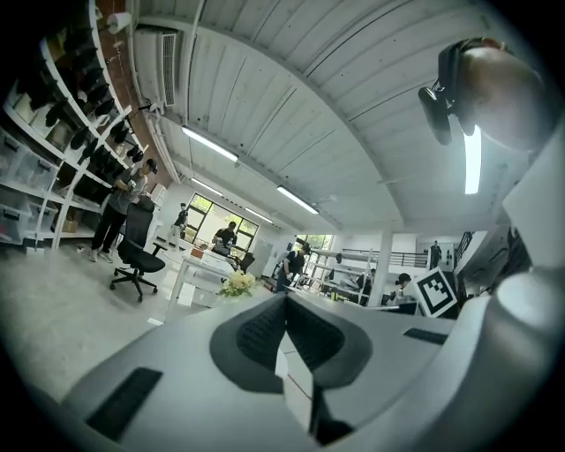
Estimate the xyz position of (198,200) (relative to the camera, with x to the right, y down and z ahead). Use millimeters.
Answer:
(-2946, -867, 4188)

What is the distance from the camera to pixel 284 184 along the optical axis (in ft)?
9.897

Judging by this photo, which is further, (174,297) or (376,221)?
(376,221)

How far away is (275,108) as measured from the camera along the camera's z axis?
56.93 inches

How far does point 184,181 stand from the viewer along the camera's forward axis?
159.17 inches

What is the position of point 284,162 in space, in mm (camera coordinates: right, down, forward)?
(58, -1226, 2448)

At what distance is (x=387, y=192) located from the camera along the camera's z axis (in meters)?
1.795

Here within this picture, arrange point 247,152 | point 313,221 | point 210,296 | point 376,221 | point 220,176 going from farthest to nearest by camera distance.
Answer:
point 313,221
point 220,176
point 376,221
point 247,152
point 210,296

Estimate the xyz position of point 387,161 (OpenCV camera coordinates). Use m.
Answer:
(1.527, -0.921, 1.512)

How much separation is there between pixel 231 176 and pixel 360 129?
333.8 centimetres

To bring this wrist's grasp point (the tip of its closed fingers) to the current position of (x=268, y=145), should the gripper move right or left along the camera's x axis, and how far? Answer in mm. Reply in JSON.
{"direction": "left", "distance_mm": 238}

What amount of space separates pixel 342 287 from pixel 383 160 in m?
2.553

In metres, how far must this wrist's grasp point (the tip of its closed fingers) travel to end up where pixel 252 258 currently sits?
3.937

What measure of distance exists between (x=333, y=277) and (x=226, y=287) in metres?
2.934

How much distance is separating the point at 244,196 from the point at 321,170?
2785 mm

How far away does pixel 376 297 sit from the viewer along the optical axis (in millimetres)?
2194

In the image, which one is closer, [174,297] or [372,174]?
[174,297]

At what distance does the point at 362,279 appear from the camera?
2.271 meters

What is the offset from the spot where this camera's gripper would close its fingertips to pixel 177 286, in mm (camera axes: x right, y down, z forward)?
(-1069, 568, 956)

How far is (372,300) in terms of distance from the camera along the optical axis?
7.290 feet

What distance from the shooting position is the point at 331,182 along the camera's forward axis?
2465mm

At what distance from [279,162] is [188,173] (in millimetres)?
3473

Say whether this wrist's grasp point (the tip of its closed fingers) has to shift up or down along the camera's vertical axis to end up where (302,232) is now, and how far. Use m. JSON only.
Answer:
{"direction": "down", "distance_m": 0.221}

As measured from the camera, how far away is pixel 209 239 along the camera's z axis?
435.0 centimetres

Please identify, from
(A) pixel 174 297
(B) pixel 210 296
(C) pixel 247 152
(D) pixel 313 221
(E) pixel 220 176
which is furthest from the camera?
(D) pixel 313 221

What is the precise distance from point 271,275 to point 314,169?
4.243 meters

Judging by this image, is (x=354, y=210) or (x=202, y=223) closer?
(x=354, y=210)
